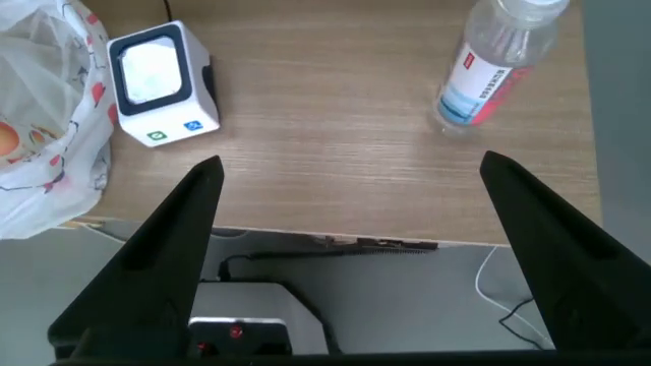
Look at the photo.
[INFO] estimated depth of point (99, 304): 6.8 cm
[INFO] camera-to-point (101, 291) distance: 7.1 cm
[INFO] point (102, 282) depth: 7.3 cm
